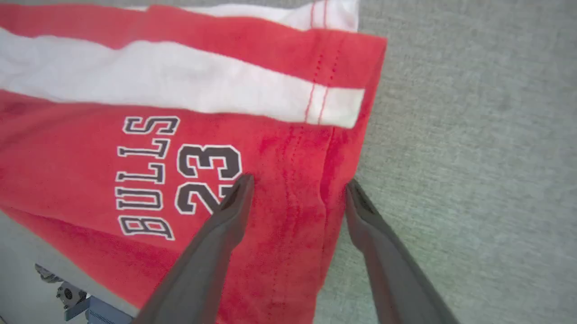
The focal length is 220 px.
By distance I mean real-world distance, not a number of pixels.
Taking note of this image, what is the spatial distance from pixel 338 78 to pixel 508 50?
64mm

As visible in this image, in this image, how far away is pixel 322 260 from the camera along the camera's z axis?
0.358 ft

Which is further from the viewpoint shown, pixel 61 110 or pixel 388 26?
pixel 61 110

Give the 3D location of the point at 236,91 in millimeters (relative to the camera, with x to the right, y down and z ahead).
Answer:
(-24, -33, 104)

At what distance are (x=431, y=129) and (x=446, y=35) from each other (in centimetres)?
3.7

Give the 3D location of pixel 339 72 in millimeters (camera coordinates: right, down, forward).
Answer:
(21, -37, 92)

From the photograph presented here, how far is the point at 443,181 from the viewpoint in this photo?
0.296 feet

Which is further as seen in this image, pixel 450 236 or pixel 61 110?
pixel 61 110

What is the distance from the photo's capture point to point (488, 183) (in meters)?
0.09

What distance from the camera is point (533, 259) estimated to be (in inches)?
3.33

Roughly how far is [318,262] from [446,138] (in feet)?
0.26

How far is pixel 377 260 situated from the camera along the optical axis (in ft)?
0.23

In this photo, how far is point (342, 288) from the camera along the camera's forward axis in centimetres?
11.1

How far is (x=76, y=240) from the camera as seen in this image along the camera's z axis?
0.14m

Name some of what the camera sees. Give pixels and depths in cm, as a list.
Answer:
- hem [338, 149]: 9.9 cm

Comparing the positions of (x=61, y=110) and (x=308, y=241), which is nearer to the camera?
(x=308, y=241)

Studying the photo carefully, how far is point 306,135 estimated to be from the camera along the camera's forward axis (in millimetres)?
102

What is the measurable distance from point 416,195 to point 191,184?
0.342 ft
